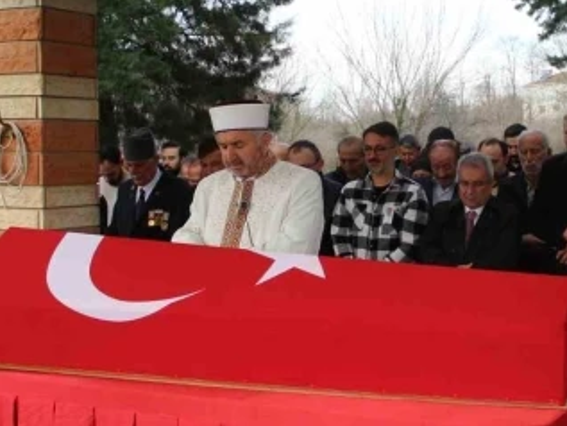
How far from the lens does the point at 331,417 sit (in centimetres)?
291

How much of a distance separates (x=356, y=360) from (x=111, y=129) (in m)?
11.4

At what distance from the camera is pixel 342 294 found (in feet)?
9.46

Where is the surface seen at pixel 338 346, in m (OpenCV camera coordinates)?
(0.15, 0.36, 2.82)

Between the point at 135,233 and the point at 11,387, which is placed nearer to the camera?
the point at 11,387

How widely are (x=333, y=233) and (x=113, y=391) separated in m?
1.72

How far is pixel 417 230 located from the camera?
4.72 meters

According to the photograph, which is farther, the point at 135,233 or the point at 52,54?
the point at 135,233

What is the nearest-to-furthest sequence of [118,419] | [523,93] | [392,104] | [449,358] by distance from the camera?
[449,358]
[118,419]
[392,104]
[523,93]

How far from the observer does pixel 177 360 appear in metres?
3.05

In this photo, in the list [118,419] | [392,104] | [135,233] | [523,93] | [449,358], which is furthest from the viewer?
[523,93]

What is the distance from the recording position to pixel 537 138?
5.70 metres

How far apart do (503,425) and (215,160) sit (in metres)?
4.02

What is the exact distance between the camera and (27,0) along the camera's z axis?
198 inches

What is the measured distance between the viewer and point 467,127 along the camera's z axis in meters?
31.0

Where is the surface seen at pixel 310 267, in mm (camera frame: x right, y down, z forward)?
(79, 157, 3042)

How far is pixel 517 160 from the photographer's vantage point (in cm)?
754

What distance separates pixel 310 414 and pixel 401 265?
485mm

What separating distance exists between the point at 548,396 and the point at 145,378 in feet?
3.94

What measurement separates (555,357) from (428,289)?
404 millimetres

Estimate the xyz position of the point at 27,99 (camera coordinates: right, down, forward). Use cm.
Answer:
(-121, -54, 508)

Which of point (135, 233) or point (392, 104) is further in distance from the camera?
point (392, 104)

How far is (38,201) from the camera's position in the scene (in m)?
5.08
